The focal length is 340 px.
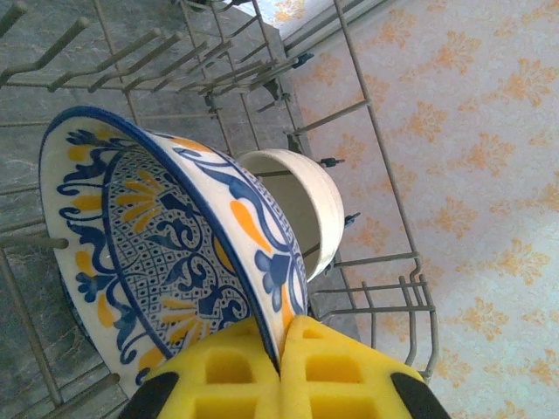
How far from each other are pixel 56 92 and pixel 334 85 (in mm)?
414

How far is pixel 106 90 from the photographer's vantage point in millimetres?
289

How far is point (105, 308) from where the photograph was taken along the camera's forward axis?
15.6 cm

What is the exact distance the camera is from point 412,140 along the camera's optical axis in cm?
49.7

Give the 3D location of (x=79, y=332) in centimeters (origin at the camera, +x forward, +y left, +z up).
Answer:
(23.2, 13.9, -8.6)

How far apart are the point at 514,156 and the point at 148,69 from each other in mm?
438

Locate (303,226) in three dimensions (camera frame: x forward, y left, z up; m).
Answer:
(0.277, -0.017, -0.016)

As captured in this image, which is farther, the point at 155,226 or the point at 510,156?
the point at 510,156

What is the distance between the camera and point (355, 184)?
55.9cm

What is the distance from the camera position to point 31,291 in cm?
21.7

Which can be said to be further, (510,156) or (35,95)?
(510,156)

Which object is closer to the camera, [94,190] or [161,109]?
[94,190]

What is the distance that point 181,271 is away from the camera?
0.155 m

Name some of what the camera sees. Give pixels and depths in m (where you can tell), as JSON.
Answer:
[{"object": "plain cream bowl", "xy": [307, 202]}, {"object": "blue-and-white patterned bowl", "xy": [157, 253], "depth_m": 0.155}]

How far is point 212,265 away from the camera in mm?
151

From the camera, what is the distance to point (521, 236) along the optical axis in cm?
42.9

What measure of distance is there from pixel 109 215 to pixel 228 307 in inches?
2.61

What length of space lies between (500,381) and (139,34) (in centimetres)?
61.0
